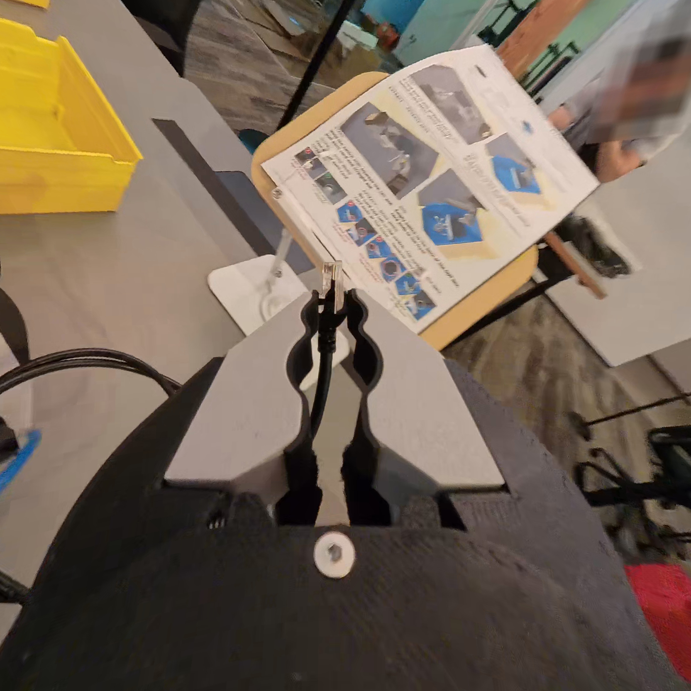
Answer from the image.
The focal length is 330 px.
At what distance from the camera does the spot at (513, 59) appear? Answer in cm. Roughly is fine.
199 cm

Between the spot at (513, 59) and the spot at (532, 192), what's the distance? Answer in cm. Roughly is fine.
234 cm

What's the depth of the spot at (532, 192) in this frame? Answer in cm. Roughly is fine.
43 cm

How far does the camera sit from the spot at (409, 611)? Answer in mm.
47 mm

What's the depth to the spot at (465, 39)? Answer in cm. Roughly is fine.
307 cm

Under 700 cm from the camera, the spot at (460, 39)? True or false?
true

